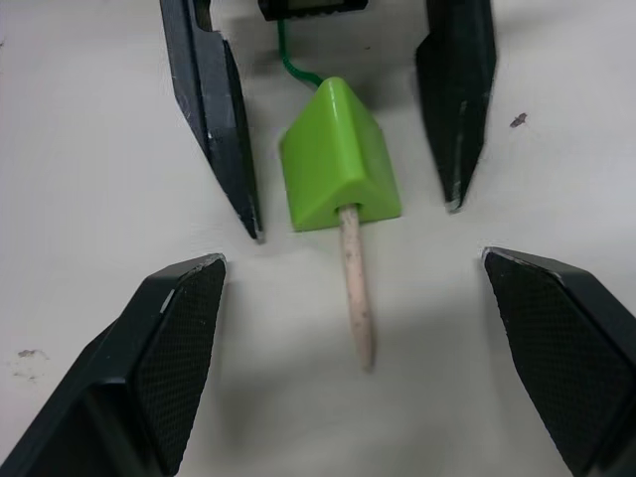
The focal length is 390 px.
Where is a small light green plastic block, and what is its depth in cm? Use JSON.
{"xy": [336, 163], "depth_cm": 9.2}
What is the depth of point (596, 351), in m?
0.062
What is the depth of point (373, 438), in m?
0.094
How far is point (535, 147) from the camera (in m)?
0.119
